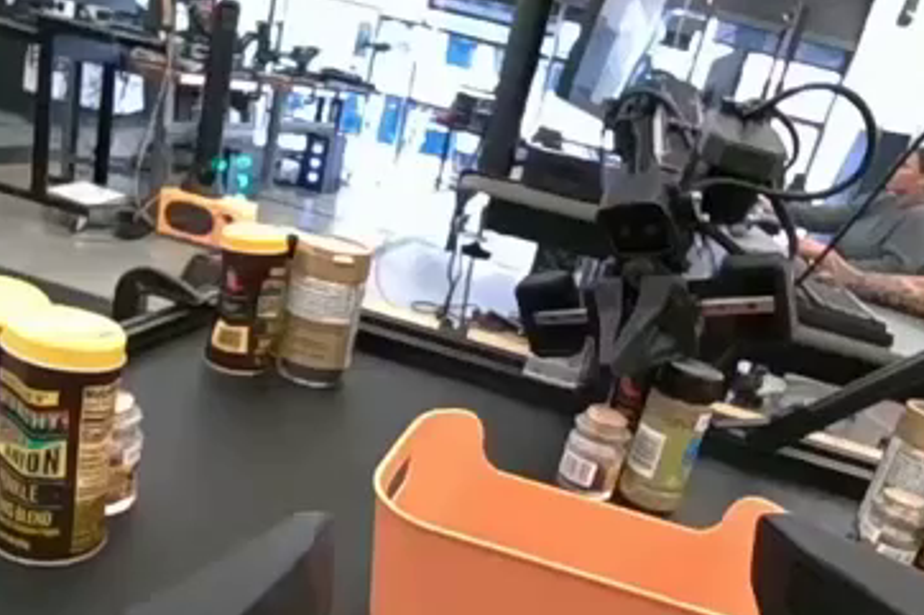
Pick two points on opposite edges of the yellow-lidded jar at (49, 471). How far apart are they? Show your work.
Physical span ≈ 11.7 cm
Edges: (40, 565), (67, 306)
Span in the image = √((67 - 40)² + (565 - 306)²) = 260 px
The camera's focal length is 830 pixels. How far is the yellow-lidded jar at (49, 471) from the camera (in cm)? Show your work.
Depth = focal length × physical span / span in the image = 830 × 11.7 / 260 = 37.4 cm
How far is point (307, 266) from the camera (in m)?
0.627
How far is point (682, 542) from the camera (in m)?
0.453
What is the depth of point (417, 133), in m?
4.791
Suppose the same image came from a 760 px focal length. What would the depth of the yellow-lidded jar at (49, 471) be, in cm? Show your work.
Depth = focal length × physical span / span in the image = 760 × 11.7 / 260 = 34.2 cm
